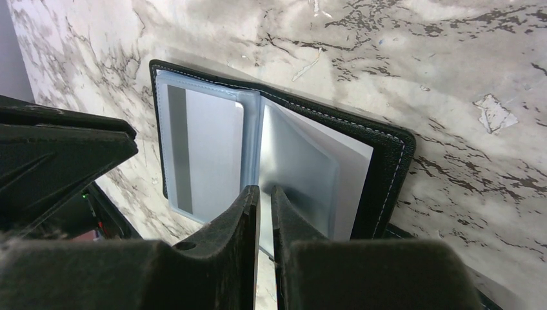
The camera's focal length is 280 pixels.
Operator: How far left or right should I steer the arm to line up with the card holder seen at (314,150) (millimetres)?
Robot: Probably 23 mm right.
